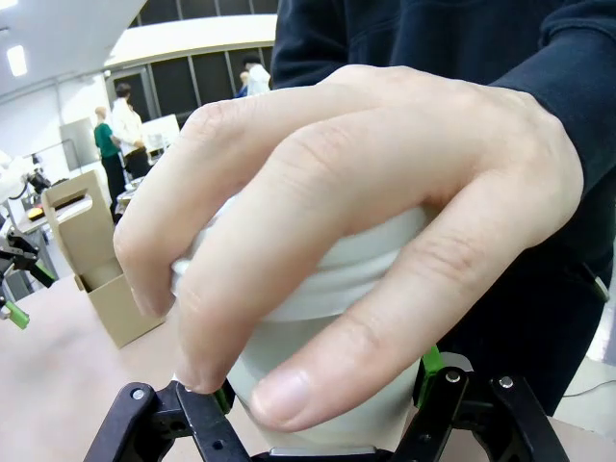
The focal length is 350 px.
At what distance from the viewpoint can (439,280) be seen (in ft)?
0.220

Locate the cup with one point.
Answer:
[383,414]

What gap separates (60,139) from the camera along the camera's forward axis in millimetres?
4708

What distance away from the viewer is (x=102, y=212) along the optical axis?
457 mm

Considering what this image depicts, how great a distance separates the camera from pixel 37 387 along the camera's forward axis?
34.1cm

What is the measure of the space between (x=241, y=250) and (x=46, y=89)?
21.669 ft

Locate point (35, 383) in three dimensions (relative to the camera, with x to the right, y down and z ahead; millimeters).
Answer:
(-377, 199, 346)

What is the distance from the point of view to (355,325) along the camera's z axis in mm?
69

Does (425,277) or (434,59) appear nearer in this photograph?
(425,277)

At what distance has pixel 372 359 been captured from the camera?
66mm

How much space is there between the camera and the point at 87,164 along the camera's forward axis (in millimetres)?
5143

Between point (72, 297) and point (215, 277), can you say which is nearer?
point (215, 277)

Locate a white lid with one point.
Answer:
(332,279)

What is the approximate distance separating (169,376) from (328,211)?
36.0 cm

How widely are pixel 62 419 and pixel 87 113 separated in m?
6.310

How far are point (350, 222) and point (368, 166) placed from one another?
0.039ft

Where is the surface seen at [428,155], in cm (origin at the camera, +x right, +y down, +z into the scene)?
(2.6, -1.8, 7.2)

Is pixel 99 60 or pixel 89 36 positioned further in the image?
pixel 99 60

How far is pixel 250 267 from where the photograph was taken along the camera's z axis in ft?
0.221
